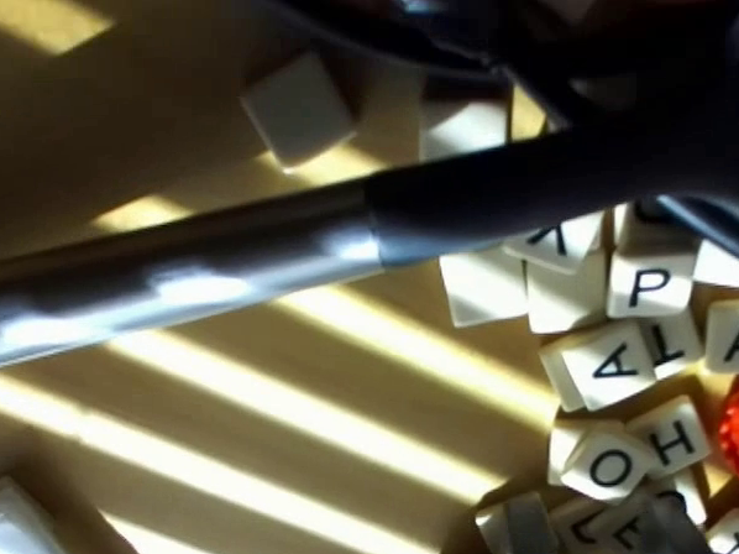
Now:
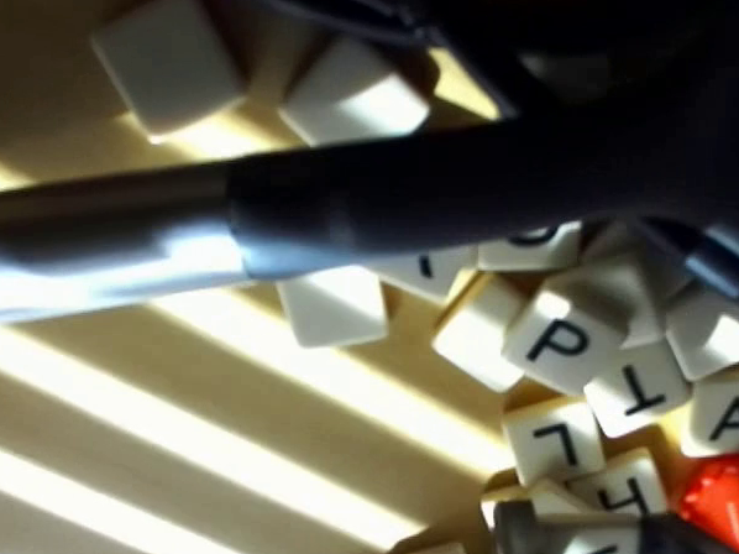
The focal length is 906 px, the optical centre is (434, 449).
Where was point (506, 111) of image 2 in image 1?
[562, 124]
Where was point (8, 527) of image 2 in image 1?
[164, 505]
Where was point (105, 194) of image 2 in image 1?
[271, 210]
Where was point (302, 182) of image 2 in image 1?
[420, 187]
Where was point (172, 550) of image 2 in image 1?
[298, 516]
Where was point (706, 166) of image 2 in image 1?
[718, 153]
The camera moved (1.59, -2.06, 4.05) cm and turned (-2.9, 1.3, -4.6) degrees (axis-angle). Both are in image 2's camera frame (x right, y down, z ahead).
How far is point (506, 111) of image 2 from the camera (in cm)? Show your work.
Match in image 1: (562, 124)
Lens distortion: small
Without the rotation = (562, 124) rotated by (2.9, -1.3, 4.6) degrees = (571, 83)
Parallax in x = 571 - 506 = 65 px
Pixels from centre = 571 - 434 = 137 px
Depth = (focal length · move right - pixels from centre · move ahead) / parallax = (906 · 1.59 - 137 · 4.05) / 65 = (1440.54 - 554.85) / 65 = 885.69 / 65 = 13.6 cm
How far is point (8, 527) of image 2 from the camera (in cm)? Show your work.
Match in image 1: (164, 505)
Lens distortion: small
Without the rotation = (164, 505) rotated by (2.9, -1.3, 4.6) degrees = (140, 437)
Parallax in x = 140 - 8 = 132 px
Pixels from centre = 140 - 434 = -294 px
Depth = (focal length · move right - pixels from centre · move ahead) / parallax = (906 · 1.59 - (-294) · 4.05) / 132 = (1440.54 - (-1190.7)) / 132 = 2631.24 / 132 = 19.9 cm
